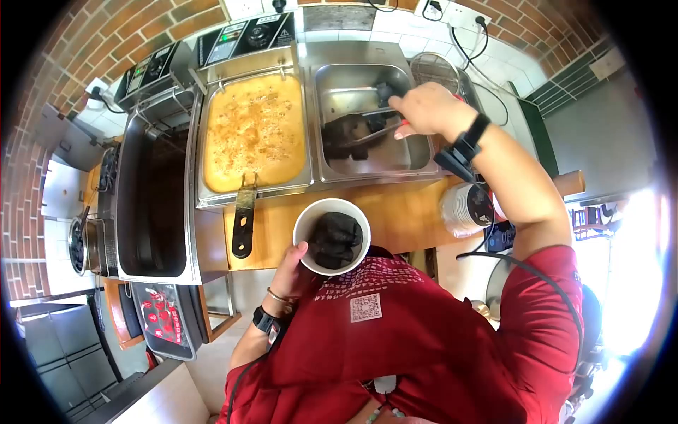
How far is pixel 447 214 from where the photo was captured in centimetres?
57.3

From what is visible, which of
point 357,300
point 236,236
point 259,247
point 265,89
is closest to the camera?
point 357,300

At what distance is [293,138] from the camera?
443 mm

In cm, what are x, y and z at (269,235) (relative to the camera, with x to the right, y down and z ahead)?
(-17.1, 5.2, 58.5)

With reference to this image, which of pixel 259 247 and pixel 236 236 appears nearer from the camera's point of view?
pixel 236 236

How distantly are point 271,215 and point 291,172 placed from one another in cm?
19.2

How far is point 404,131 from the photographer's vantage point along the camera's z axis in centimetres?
36.0

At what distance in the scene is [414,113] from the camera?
0.992ft

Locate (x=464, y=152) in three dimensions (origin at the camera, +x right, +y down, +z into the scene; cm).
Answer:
(18.4, -8.7, 24.8)

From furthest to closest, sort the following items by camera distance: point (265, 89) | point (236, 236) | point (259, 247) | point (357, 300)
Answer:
point (259, 247), point (265, 89), point (236, 236), point (357, 300)

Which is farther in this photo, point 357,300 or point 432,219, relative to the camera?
point 432,219

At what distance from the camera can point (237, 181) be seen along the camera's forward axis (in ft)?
1.408

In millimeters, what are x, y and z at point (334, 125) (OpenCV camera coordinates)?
(8, -233, 528)

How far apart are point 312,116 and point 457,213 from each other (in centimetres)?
45.3

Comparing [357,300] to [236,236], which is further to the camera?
[236,236]

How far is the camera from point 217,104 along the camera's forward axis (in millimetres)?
444

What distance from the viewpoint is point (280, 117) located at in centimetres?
44.3

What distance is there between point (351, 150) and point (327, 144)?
0.062 meters

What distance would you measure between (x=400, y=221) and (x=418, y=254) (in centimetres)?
45.7

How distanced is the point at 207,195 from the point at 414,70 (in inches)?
30.18

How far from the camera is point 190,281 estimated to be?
1.269 feet

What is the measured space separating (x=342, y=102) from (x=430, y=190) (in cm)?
36.7

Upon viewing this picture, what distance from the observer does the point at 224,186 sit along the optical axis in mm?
424
